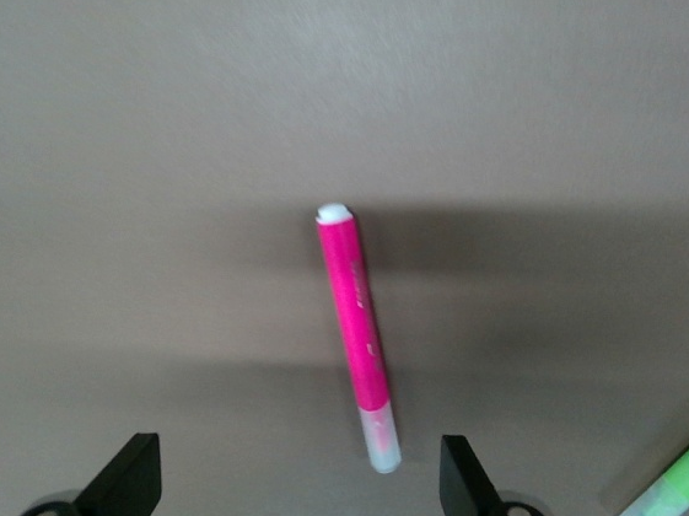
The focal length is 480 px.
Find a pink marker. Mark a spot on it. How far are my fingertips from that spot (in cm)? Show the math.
Where the fingertips would meet: at (301, 445), depth ≈ 16.4 cm
Pink marker: at (337, 229), depth ≈ 20.2 cm
Ahead = object depth − fingertip depth = 20.2 − 16.4 = 3.8 cm
Right of the fingertips ≈ 1.3 cm
Down from the fingertips ≈ -7.8 cm
Straight-line distance = √(ahead² + right² + down²) = √(3.8² + 1.3² + (-7.8)²) = 8.8 cm
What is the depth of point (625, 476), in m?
0.23
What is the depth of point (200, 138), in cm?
21.2
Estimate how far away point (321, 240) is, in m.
0.22
